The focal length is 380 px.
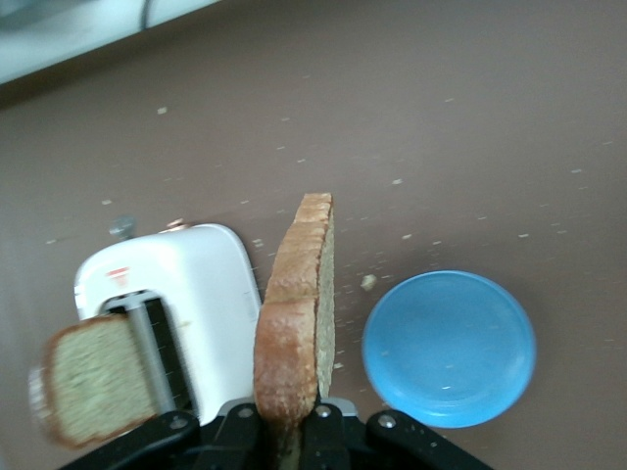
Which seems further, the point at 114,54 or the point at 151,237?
the point at 114,54

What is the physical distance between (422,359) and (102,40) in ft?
2.00

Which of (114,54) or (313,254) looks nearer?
(313,254)

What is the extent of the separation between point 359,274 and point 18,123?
0.55 metres

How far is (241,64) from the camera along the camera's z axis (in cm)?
48.9

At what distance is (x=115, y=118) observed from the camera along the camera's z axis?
1.733 feet

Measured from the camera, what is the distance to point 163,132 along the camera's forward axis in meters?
0.52

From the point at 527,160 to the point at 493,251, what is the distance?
4.47 inches

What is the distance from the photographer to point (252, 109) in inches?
19.41

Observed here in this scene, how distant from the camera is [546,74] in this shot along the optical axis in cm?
42.9

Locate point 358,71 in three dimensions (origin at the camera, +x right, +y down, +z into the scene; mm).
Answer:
(51, -206, 465)

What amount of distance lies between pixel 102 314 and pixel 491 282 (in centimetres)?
42.8

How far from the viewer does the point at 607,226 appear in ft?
1.43

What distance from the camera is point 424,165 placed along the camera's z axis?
46.4 centimetres

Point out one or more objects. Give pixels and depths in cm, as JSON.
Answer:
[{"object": "bread slice", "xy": [296, 313], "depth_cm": 11.9}]

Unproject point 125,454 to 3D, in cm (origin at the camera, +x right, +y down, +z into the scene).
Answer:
(-4.9, 5.5, 9.6)

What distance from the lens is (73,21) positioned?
50.2 centimetres

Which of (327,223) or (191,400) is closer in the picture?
(327,223)
